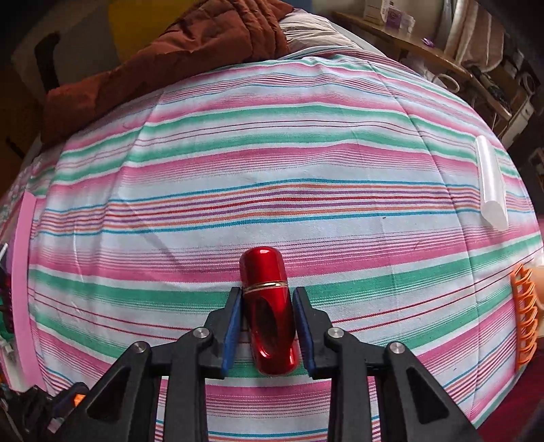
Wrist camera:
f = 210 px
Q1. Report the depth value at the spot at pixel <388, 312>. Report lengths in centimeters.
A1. around 11.6 cm

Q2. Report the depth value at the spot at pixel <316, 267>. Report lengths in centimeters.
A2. around 13.2 cm

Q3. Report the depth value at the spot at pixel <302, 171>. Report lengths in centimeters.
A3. around 15.7 cm

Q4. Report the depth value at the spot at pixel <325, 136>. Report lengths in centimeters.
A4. around 17.1 cm

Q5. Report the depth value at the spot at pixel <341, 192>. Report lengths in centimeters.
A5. around 15.0 cm

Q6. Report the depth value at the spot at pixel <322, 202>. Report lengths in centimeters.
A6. around 14.8 cm

